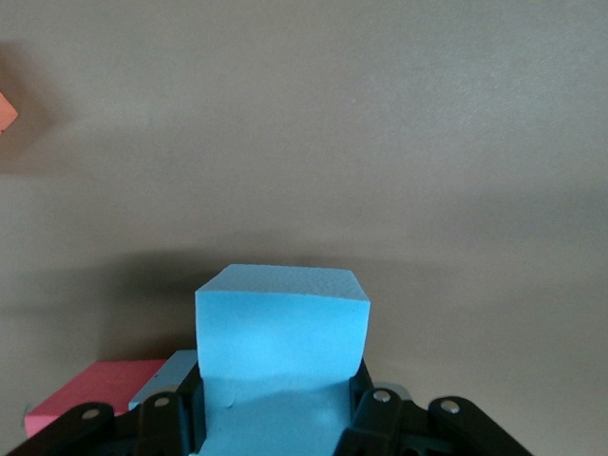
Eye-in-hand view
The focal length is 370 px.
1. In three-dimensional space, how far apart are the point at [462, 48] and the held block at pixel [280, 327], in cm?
Somewhere around 19.1 cm.
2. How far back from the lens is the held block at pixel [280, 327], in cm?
The held block at pixel [280, 327] sits about 12.1 cm away.
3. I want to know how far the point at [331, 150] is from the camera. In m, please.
It's about 0.222 m away.
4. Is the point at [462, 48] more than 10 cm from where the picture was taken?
yep
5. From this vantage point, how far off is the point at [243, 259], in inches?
9.2 in or so.
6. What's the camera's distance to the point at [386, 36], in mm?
The depth is 212 mm.
